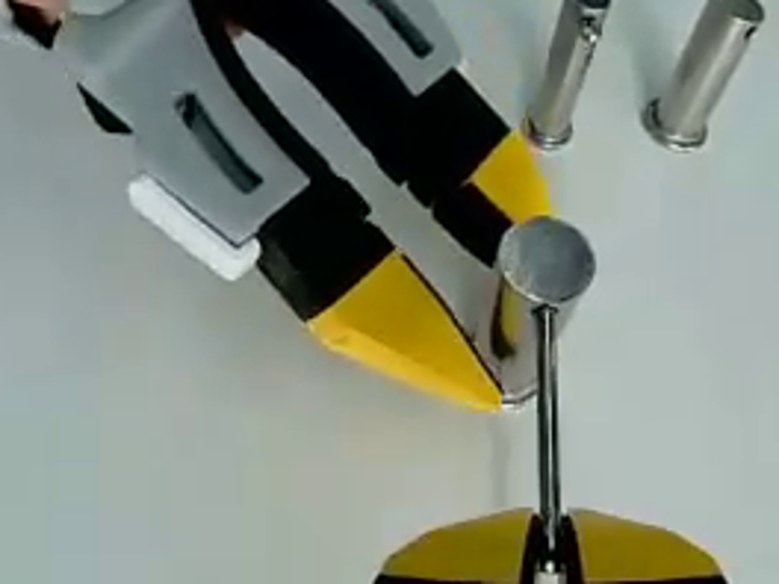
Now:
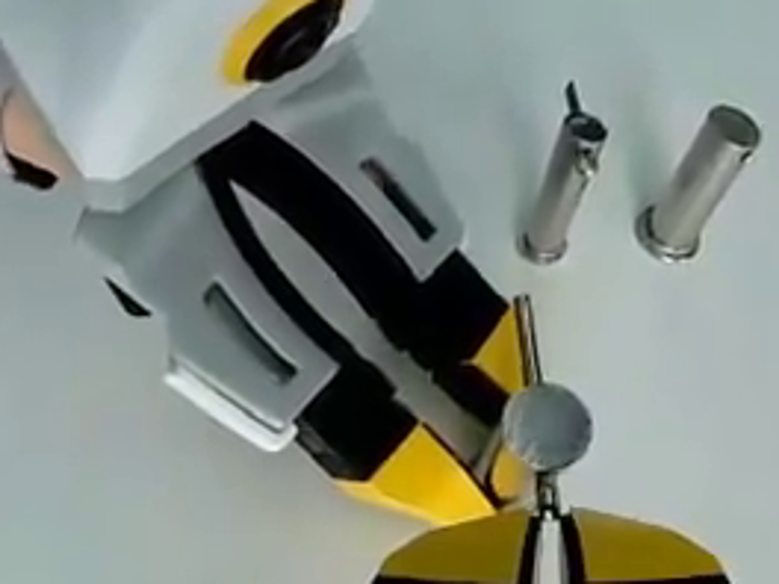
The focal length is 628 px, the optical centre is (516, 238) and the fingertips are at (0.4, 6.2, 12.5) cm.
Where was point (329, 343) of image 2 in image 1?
[302, 157]
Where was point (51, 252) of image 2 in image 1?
[58, 138]
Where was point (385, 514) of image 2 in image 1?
[367, 373]
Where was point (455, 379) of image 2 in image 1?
[453, 210]
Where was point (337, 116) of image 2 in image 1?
out of view
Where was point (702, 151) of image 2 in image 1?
[706, 32]
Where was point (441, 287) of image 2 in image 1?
[436, 102]
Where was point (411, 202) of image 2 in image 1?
[407, 21]
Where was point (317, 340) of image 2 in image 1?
[289, 153]
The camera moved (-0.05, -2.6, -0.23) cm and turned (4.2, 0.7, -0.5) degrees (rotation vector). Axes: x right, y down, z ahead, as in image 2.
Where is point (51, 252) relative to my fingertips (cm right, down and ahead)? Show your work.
In image 1: (58, 138)
Lens distortion: too large to triangulate
Depth by eye ≈ 18.9 cm
Right of the camera ≈ -17.6 cm
Down from the camera ≈ 0.5 cm
Offset = (right, down, depth) − fingertips = (-17.6, 0.5, 18.9) − (0.4, 6.2, 12.5) = (-18.0, -5.7, 6.4) cm
Between the fingers? no
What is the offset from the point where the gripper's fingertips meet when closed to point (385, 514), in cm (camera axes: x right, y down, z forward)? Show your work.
In image 1: (367, 373)
Lens distortion: too large to triangulate
Depth by eye ≈ 16.6 cm
Right of the camera ≈ -3.8 cm
Down from the camera ≈ 8.0 cm
Offset = (right, down, depth) − fingertips = (-3.8, 8.0, 16.6) − (0.4, 6.2, 12.5) = (-4.2, 1.8, 4.1) cm
Between the fingers? no
